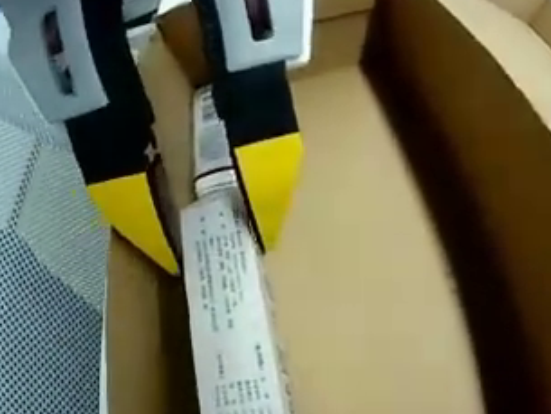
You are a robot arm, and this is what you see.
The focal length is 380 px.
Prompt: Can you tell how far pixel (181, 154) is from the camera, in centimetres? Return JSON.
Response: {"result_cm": 20.2}

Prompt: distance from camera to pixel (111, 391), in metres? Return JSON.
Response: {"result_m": 0.091}

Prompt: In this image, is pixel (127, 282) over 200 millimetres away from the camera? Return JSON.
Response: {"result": false}

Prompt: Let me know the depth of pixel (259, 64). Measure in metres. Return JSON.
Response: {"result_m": 0.104}

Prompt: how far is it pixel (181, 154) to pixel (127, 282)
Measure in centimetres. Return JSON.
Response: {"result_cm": 9.9}

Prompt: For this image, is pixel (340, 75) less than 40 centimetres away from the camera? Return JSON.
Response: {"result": true}

